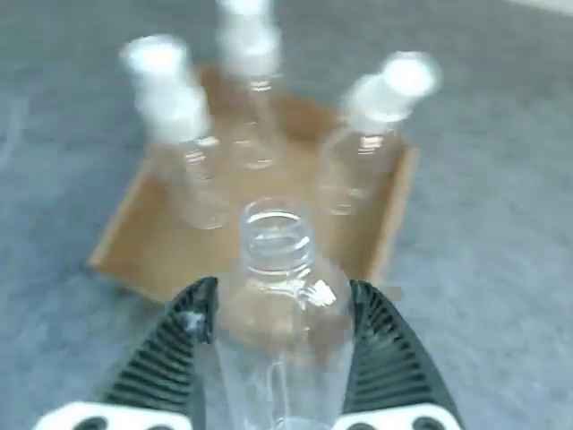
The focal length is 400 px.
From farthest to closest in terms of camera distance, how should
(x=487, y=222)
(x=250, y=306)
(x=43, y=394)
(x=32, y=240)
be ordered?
(x=487, y=222), (x=32, y=240), (x=43, y=394), (x=250, y=306)

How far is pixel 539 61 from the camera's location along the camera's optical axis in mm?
345

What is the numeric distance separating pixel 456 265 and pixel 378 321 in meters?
0.201

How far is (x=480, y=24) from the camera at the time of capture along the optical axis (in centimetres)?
35.1

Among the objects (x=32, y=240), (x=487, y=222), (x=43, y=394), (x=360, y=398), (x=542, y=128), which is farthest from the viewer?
(x=542, y=128)

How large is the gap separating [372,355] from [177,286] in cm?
19.3

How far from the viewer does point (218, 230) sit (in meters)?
0.275

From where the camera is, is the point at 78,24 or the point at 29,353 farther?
the point at 78,24

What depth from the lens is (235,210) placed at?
0.921 ft

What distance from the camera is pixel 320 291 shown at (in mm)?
122

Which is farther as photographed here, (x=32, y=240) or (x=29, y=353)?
(x=32, y=240)

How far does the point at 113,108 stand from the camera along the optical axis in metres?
0.299

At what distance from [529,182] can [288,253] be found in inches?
10.37

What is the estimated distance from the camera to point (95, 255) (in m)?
0.223

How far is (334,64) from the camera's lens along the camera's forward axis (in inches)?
12.80

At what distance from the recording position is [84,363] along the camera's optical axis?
0.244 meters

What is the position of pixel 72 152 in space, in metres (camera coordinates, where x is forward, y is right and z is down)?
(0.286, -0.158, -0.044)

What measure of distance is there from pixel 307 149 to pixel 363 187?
50mm

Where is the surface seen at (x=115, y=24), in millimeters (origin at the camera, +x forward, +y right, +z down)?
(321, -144, -151)

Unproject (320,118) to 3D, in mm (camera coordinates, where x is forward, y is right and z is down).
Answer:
(277, 16, -66)

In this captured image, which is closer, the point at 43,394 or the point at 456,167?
the point at 43,394

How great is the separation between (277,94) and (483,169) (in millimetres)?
167

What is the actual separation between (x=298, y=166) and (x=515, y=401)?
211mm
